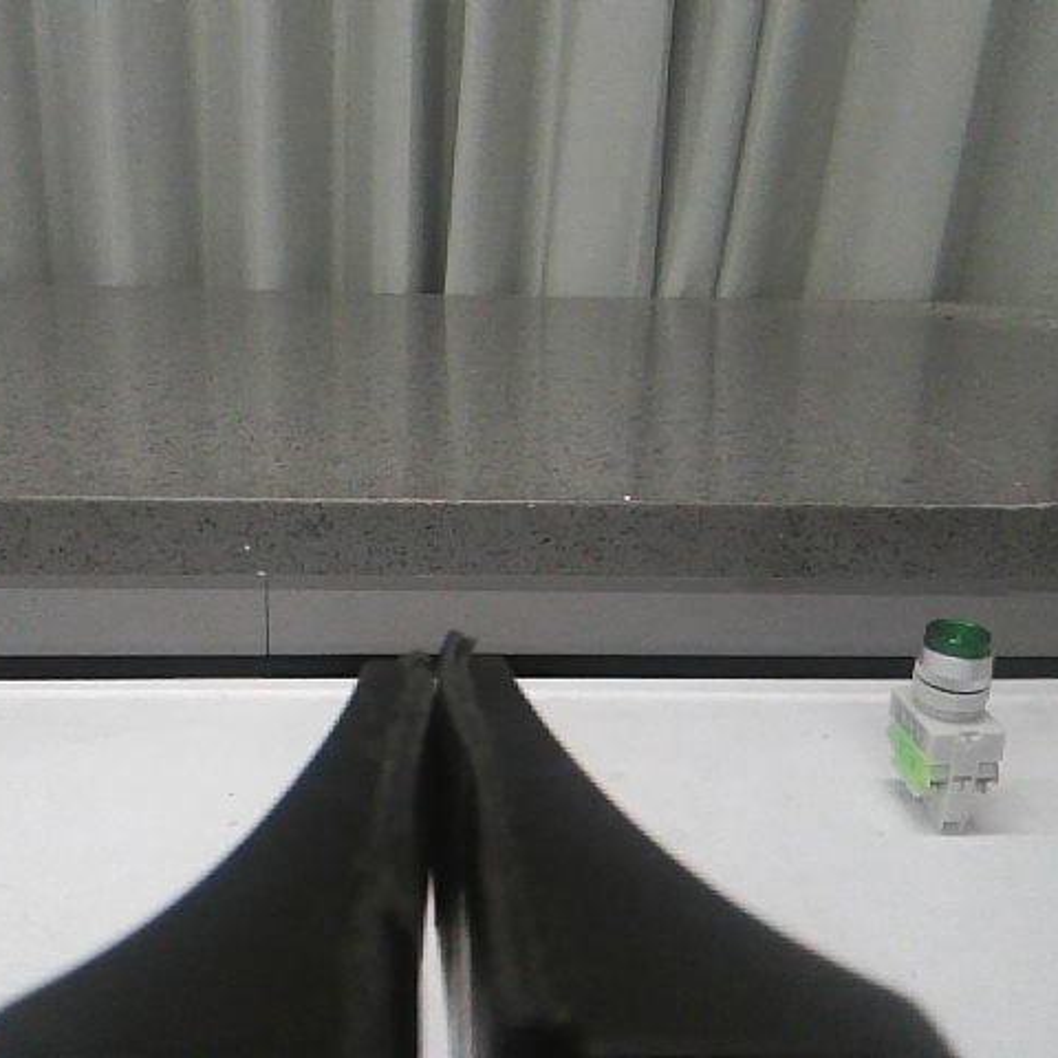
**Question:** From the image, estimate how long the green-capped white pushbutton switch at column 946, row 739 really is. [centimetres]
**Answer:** Looks like 8.4 cm.

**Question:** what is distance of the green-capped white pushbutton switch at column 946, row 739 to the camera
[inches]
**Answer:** I'd estimate 16.4 in.

